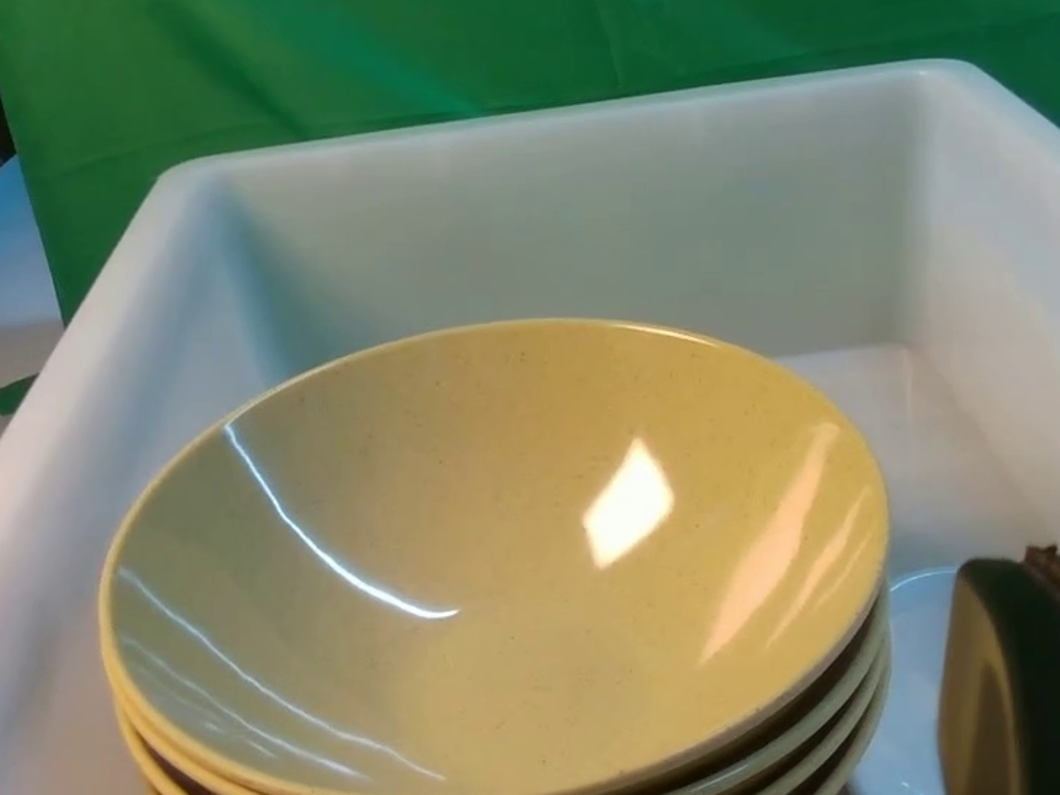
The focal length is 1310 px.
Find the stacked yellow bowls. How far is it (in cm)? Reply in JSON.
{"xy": [503, 555], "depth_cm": 42.2}
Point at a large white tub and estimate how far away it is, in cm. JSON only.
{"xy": [561, 148], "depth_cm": 63.9}
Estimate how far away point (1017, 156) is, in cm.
54.4
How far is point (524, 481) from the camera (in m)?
0.429
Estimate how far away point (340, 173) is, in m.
0.639
